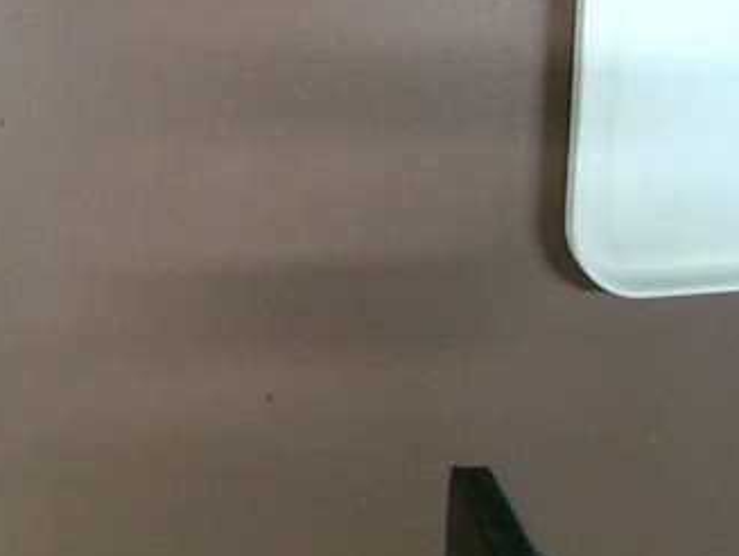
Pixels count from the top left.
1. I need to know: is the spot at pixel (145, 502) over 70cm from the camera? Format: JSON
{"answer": false}
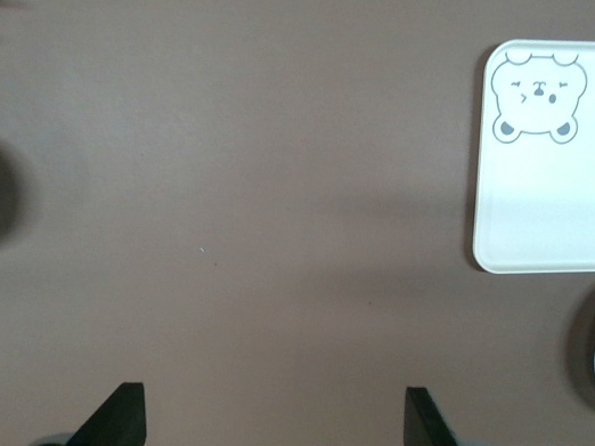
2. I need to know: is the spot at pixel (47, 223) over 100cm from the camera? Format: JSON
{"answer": false}
